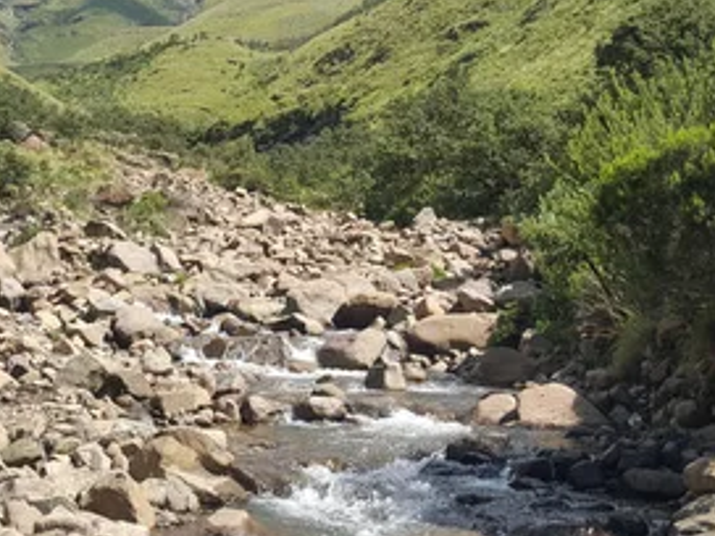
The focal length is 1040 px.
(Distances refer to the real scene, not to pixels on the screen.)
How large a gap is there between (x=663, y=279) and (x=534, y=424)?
5066mm

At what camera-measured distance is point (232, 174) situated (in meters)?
67.4

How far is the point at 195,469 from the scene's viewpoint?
1720 centimetres

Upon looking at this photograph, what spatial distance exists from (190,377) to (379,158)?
135 feet

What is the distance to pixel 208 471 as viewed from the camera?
1744cm

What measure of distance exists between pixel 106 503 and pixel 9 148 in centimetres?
3836

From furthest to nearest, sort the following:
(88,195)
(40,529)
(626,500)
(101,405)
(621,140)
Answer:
(88,195)
(621,140)
(101,405)
(626,500)
(40,529)

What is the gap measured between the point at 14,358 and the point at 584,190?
13.9m

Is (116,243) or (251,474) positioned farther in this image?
(116,243)

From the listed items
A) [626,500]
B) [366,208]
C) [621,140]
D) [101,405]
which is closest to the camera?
[626,500]

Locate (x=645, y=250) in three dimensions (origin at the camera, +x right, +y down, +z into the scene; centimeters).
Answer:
(489, -30, 1809)

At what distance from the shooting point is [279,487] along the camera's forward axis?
17515 mm

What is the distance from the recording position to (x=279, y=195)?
64.9 metres

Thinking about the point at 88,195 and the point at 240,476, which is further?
the point at 88,195

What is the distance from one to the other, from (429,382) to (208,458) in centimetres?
1006

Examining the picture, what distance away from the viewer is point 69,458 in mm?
16439

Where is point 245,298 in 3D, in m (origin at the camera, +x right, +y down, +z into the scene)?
(-3.51, 0.94, 32.53)

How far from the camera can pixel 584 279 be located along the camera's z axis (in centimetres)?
2578

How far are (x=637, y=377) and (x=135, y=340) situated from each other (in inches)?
480

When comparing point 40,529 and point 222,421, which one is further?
point 222,421

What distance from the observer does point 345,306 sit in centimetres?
3194

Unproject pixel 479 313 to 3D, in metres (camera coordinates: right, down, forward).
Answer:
(3.55, 1.33, 30.82)

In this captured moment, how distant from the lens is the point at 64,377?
2119 centimetres
